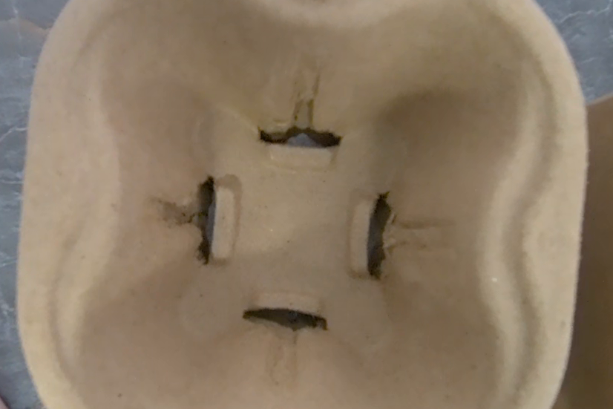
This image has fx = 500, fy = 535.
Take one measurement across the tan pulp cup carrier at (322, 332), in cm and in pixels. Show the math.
Real size ≈ 9.7 cm
Opposite edges: (18, 311), (568, 349)
Size in the image = √((568 - 18)² + (349 - 311)²) = 551 px
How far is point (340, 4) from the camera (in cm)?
9.2
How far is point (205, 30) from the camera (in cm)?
9.9
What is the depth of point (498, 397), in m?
0.089
